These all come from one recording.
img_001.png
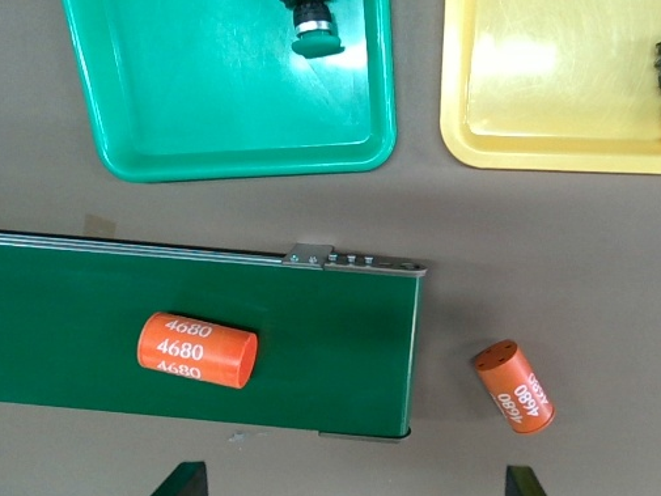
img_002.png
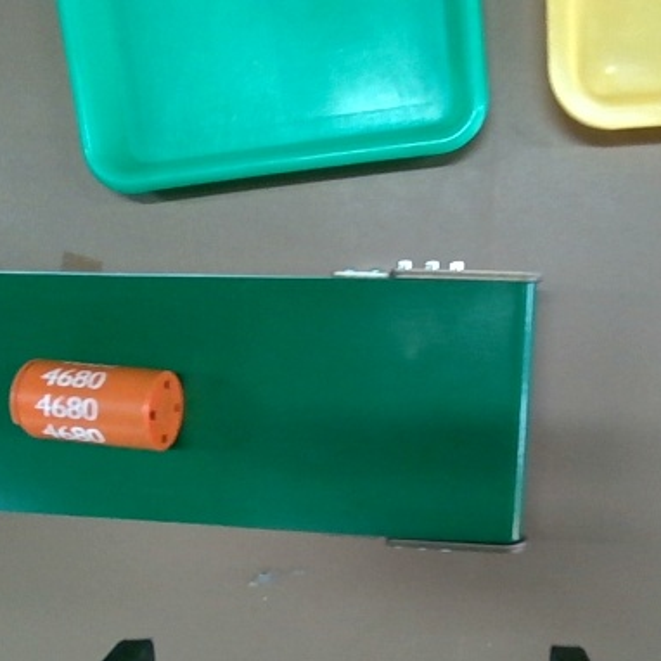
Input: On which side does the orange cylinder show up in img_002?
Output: Left
